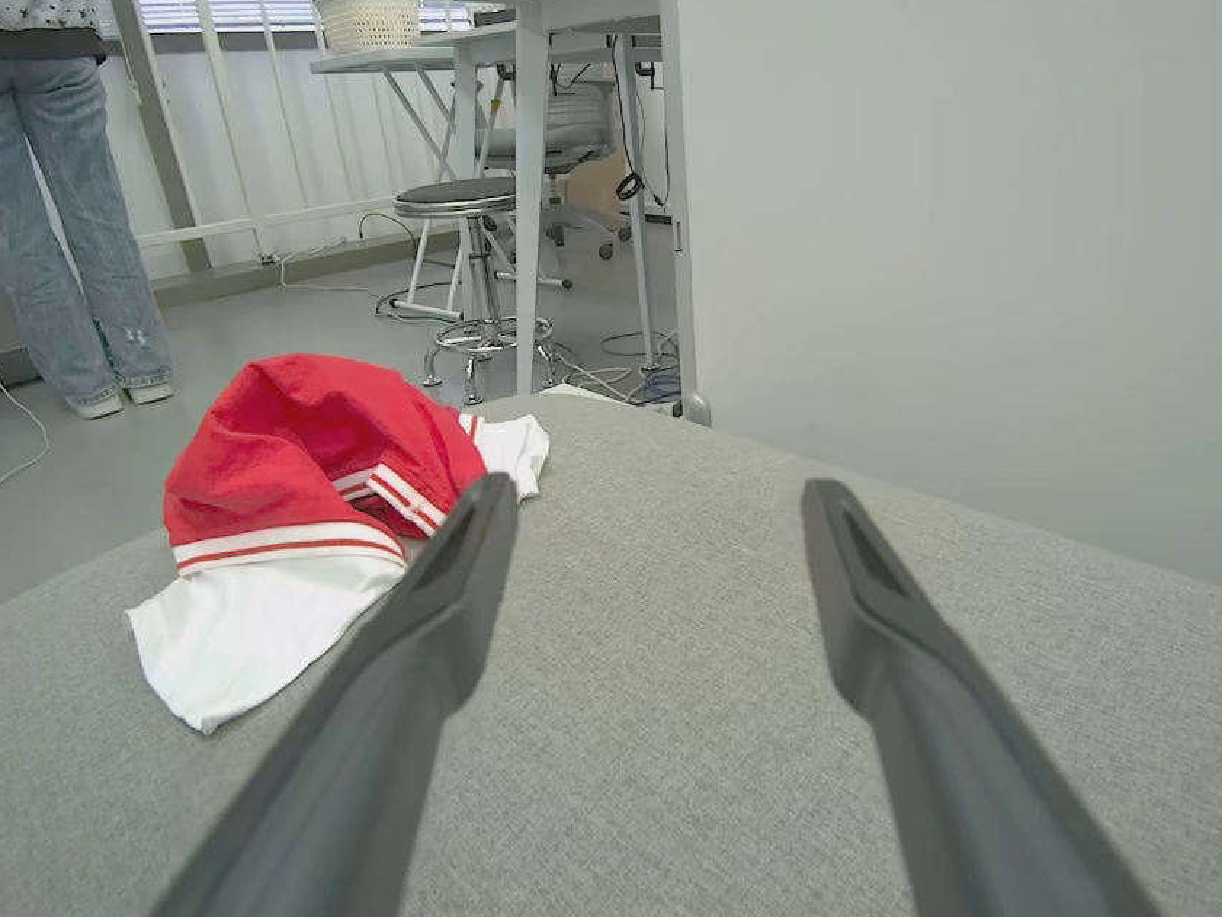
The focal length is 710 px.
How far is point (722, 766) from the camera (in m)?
0.258
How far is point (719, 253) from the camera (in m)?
0.791
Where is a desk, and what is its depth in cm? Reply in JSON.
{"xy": [528, 26], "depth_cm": 109.1}
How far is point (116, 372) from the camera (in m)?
1.807
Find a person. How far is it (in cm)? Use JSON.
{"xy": [32, 128], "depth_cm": 153.7}
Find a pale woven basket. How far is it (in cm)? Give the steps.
Location: (366, 15)
Opposite edges: (320, 21), (418, 10)
Apparent span = √((418 - 320)² + (21 - 10)²) = 99 px
True span ≈ 28.0 cm
Distance from the camera = focal length · true span / apparent span = 710 · 28.0 / 99 = 200.8 cm
